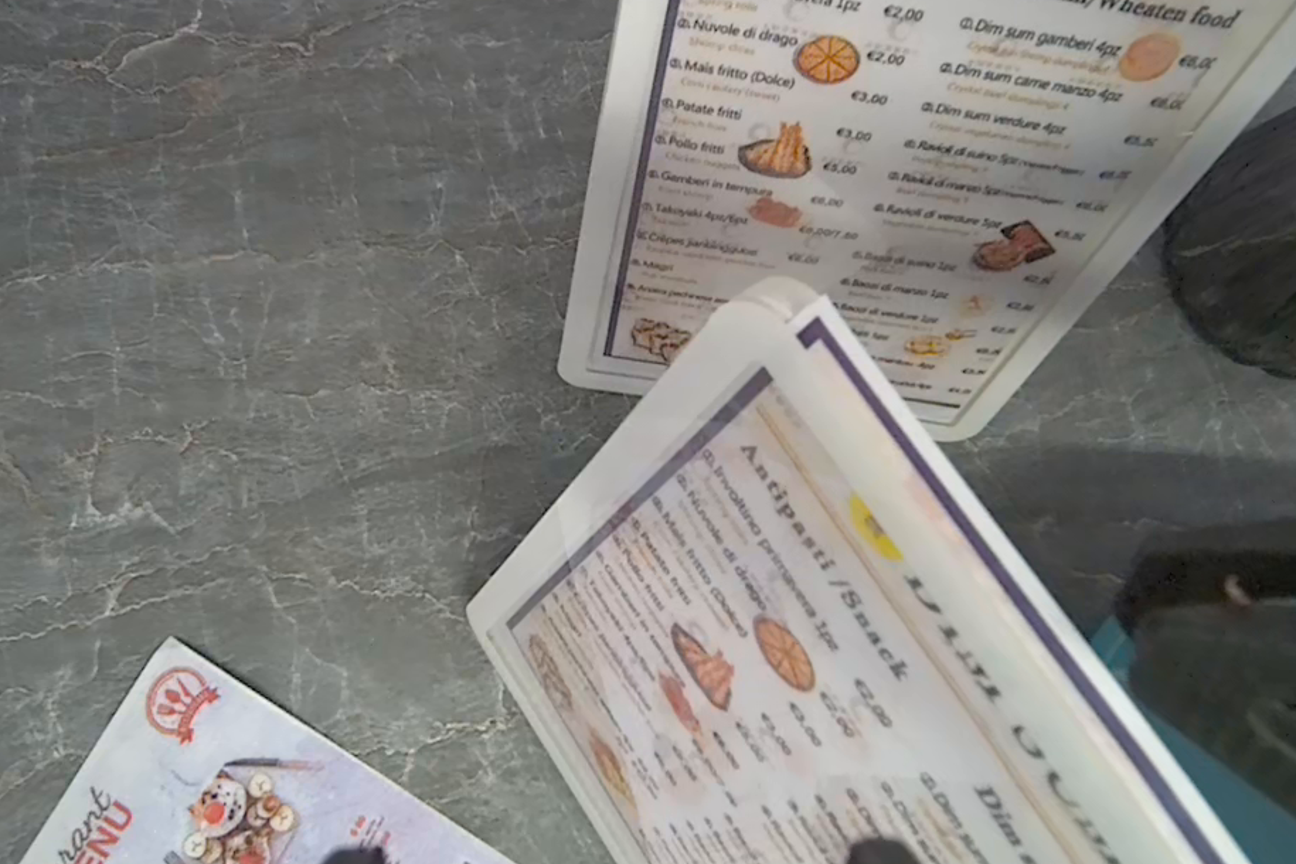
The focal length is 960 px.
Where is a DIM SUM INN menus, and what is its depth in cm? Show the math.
Pixel: (963, 115)
Opposite edges: (610, 49), (1216, 163)
Span in pixels = sqrt((1216 - 610)**2 + (163 - 49)**2) = 617 px
Actual span ~ 16.9 cm
Distance from the camera = focal length * actual span / span in pixels = 960 * 16.9 / 617 = 26.3 cm
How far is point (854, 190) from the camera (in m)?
0.284
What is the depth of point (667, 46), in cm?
24.9
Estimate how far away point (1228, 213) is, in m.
0.389
